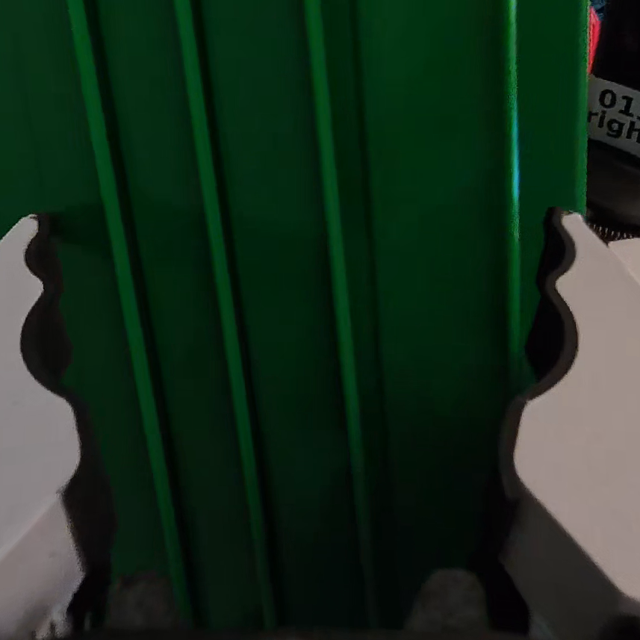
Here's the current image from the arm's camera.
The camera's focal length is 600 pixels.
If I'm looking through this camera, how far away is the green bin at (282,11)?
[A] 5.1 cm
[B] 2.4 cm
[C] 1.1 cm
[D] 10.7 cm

D

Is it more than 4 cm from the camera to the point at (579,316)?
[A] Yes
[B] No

A

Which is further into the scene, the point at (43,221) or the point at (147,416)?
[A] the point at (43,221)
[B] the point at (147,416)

B

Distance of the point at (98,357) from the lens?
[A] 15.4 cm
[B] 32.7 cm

A

